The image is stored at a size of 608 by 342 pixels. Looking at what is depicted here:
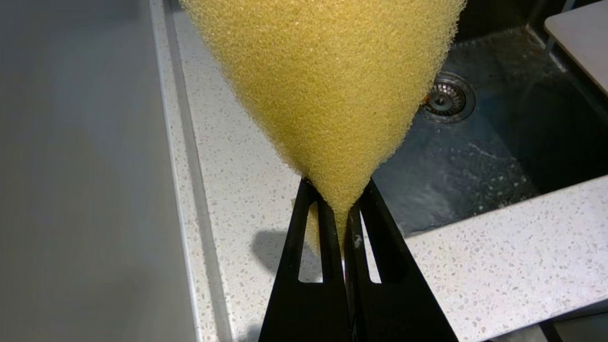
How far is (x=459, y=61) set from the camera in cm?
71.6

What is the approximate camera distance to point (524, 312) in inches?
11.85

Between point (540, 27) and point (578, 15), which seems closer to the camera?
point (578, 15)

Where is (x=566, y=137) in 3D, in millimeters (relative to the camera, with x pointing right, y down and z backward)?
(439, -55, -612)

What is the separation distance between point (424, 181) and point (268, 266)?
0.34 meters

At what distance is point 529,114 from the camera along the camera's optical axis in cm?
65.0

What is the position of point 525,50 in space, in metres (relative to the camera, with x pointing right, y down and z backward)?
(0.432, -0.235, -0.723)

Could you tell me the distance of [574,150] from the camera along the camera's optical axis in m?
0.60

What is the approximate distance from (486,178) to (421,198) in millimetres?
111

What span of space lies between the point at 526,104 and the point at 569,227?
40.1cm

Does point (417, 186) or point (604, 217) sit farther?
point (417, 186)

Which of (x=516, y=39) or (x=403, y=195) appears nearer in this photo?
(x=403, y=195)

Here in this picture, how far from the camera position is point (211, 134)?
1.331 feet

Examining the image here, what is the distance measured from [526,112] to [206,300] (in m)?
0.63

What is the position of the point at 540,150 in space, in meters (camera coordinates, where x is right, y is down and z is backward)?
(0.391, -0.034, -0.607)

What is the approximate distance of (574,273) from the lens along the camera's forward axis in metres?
0.31

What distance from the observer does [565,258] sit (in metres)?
0.32

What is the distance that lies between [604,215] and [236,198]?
1.139 ft

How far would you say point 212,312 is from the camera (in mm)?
283

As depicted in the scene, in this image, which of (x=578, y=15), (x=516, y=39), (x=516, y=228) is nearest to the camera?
(x=516, y=228)

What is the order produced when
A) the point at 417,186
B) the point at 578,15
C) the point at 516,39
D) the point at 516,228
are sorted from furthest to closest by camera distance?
the point at 516,39
the point at 417,186
the point at 578,15
the point at 516,228

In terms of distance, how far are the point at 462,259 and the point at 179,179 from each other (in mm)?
264

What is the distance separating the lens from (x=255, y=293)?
1.063 ft
